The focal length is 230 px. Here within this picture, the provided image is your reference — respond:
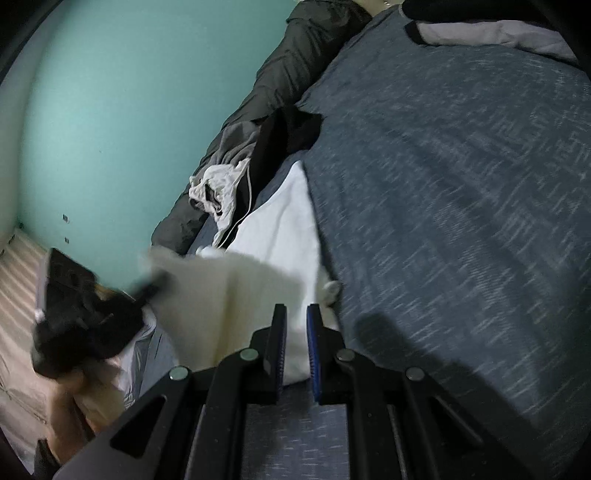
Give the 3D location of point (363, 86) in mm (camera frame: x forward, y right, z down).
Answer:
(324, 120, -308)

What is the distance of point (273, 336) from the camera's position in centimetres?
9.2

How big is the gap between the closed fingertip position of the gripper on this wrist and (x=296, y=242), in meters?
0.155

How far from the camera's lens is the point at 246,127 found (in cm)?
65.6

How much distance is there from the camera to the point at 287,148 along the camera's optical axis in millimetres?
484

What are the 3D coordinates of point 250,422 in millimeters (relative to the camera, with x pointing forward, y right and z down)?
(186, -50, 176)

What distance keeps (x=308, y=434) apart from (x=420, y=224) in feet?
0.567

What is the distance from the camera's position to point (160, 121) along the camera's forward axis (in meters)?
0.940

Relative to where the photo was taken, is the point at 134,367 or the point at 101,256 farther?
the point at 101,256

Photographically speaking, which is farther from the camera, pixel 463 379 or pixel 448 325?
pixel 448 325

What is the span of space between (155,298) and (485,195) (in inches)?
9.76

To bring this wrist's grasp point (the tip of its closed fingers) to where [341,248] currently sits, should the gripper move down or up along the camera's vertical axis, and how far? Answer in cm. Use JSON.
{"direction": "up", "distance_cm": 4.1}

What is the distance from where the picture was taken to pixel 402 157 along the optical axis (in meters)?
0.182

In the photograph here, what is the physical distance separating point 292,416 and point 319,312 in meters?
0.112

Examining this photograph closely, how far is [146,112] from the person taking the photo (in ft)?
2.889

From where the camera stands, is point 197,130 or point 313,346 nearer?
point 313,346

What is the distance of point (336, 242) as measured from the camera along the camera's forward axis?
8.58 inches

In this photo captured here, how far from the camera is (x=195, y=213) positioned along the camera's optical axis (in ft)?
3.433

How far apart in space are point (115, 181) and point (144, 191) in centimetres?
25.7

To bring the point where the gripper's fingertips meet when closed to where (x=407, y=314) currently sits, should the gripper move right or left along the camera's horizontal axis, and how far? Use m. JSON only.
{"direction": "right", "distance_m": 0.065}

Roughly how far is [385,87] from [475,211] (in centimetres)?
27.2

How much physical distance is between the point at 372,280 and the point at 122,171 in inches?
62.17

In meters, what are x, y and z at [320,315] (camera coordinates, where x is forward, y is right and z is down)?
(0.110, 0.011, 0.031)

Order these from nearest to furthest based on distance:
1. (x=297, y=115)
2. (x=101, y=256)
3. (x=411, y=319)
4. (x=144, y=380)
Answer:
(x=411, y=319) → (x=297, y=115) → (x=144, y=380) → (x=101, y=256)

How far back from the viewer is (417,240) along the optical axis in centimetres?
13.9

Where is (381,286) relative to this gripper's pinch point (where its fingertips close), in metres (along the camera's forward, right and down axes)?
(0.020, 0.056, -0.014)

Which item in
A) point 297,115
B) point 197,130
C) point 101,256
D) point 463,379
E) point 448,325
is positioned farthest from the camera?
point 101,256
